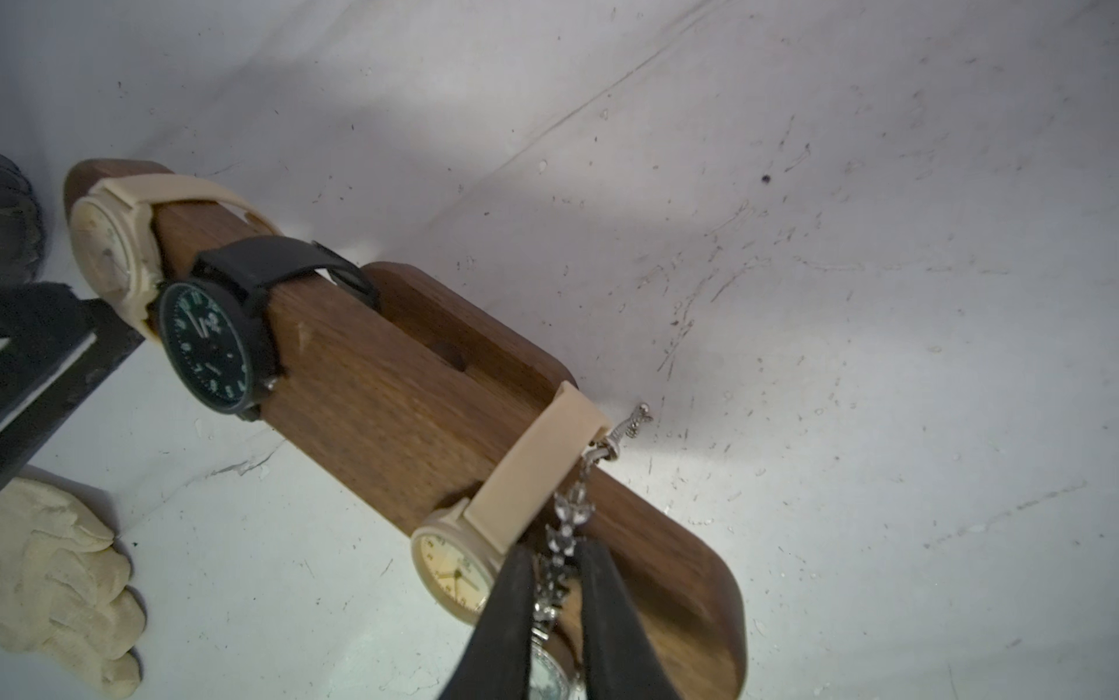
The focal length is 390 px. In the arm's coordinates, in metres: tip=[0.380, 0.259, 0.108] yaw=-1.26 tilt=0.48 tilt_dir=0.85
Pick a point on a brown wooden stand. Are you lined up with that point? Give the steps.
Brown wooden stand: pixel (410, 392)
Where the gripper would land: (555, 565)
Error right in the picture ≈ -0.042 m
Error up in the picture ≈ 0.037 m
Picture right, in the arm's axes = (cos(yaw), sin(yaw)) = (cos(-1.26), sin(-1.26)) = (0.306, -0.952)
Picture up, in the arm's axes = (-sin(yaw), cos(yaw)) = (0.952, 0.306)
Move = error right × picture right + error up × picture up = -0.042 × (0.306, -0.952) + 0.037 × (0.952, 0.306) = (0.022, 0.051) m
Target = tip + move = (0.380, 0.259) + (0.022, 0.051) = (0.402, 0.310) m
Length of the move = √(0.022² + 0.051²) = 0.056 m
Lined up (within 0.02 m)? 0.056 ≥ 0.02, so no
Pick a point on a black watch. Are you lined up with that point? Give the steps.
Black watch: pixel (215, 333)
Where the gripper would land: (555, 565)
Error right in the picture ≈ -0.100 m
Error up in the picture ≈ 0.050 m
Picture right, in the arm's axes = (cos(yaw), sin(yaw)) = (cos(-1.26), sin(-1.26)) = (0.306, -0.952)
Picture up, in the arm's axes = (-sin(yaw), cos(yaw)) = (0.952, 0.306)
Move = error right × picture right + error up × picture up = -0.100 × (0.306, -0.952) + 0.050 × (0.952, 0.306) = (0.017, 0.111) m
Target = tip + move = (0.380, 0.259) + (0.017, 0.111) = (0.397, 0.370) m
Length of the move = √(0.017² + 0.111²) = 0.112 m
Lined up (within 0.02 m)? 0.112 ≥ 0.02, so no
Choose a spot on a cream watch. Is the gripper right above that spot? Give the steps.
Cream watch: pixel (464, 538)
Where the gripper would land: (555, 565)
Error right in the picture ≈ -0.022 m
Error up in the picture ≈ 0.005 m
Picture right, in the arm's axes = (cos(yaw), sin(yaw)) = (cos(-1.26), sin(-1.26)) = (0.306, -0.952)
Picture up, in the arm's axes = (-sin(yaw), cos(yaw)) = (0.952, 0.306)
Move = error right × picture right + error up × picture up = -0.022 × (0.306, -0.952) + 0.005 × (0.952, 0.306) = (-0.002, 0.022) m
Target = tip + move = (0.380, 0.259) + (-0.002, 0.022) = (0.378, 0.281) m
Length of the move = √((-0.002)² + 0.022²) = 0.022 m
Lined up (within 0.02 m)? 0.022 ≥ 0.02, so no
